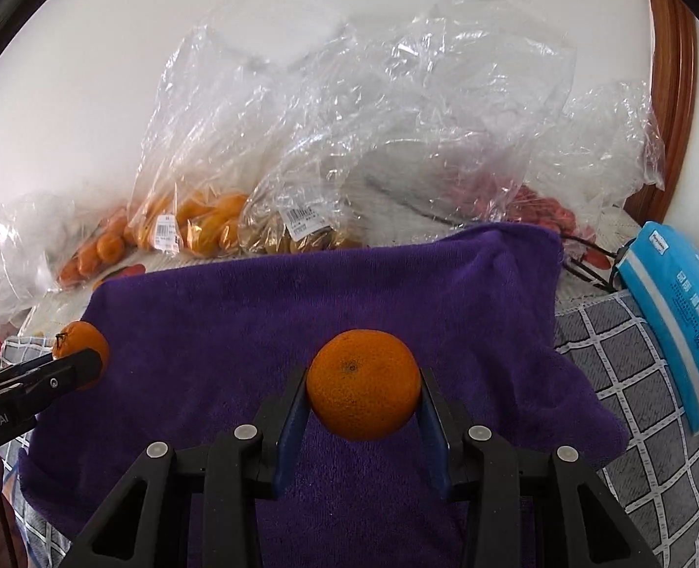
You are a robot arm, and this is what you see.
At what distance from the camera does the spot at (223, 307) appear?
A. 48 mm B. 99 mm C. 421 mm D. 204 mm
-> D. 204 mm
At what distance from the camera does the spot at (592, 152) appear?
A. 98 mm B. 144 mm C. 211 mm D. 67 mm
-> C. 211 mm
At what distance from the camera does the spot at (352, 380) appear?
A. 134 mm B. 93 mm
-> B. 93 mm
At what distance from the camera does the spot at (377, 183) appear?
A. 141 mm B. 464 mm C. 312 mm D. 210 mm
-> D. 210 mm
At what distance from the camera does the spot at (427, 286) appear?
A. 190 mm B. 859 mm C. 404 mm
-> A. 190 mm
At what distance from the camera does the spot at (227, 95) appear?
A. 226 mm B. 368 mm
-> A. 226 mm
